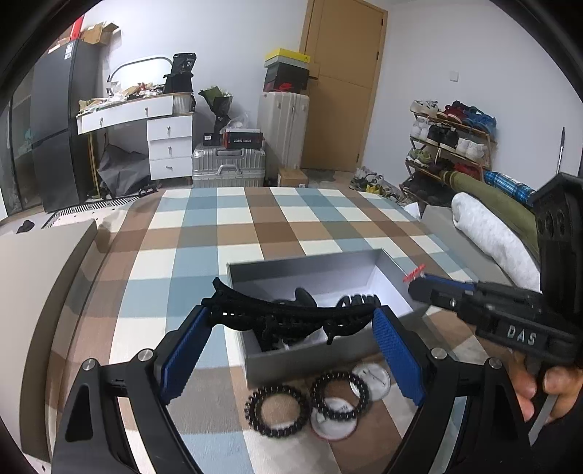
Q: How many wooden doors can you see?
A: I can see one wooden door.
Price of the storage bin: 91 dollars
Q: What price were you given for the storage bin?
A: 91 dollars
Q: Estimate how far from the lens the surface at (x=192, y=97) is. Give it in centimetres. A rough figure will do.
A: 123
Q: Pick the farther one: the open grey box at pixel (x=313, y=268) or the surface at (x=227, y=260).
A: surface at (x=227, y=260)
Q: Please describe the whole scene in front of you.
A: I'm looking at a bedroom with a bed covered in brown, blue and white stripes. An open grey box holding dark items sits on the bed, with a few ring-shaped objects in front of it. Behind the bed are a white desk, some cases, a wooden door and a rack full of shoes.
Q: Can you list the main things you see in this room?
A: I see a bed with a striped cover, an open grey box with dark items in it, some ring-shaped objects, a white desk with drawers, a shoe rack, cases and a wooden door.
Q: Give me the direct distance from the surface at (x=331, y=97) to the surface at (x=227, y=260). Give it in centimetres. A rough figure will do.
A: 218
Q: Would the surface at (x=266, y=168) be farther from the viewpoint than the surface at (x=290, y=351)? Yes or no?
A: Yes.
